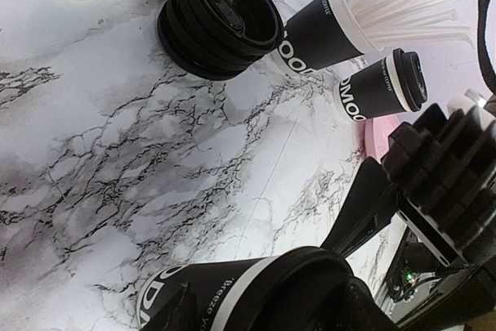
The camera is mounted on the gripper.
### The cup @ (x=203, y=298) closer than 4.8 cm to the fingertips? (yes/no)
yes

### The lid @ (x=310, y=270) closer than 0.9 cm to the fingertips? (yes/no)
no

